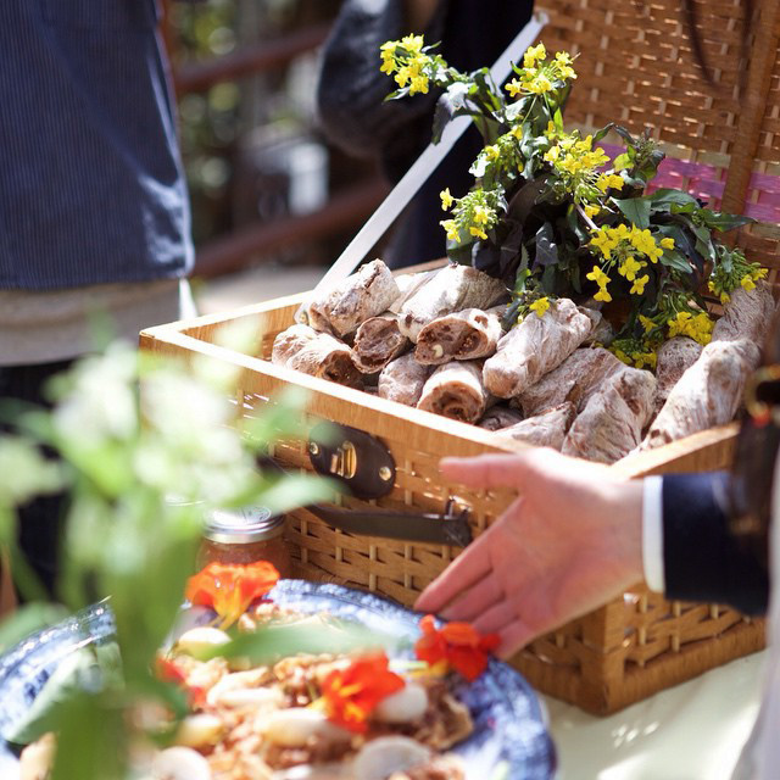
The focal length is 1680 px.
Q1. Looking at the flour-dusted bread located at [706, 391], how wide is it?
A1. Roughly 0.06 m.

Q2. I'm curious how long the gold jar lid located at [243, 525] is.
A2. Roughly 0.07 m.

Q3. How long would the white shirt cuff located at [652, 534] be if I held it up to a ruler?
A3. Roughly 0.10 m.

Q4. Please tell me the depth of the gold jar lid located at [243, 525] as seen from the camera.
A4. Roughly 1.62 m.

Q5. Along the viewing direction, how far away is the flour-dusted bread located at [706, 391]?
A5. Roughly 1.59 m.

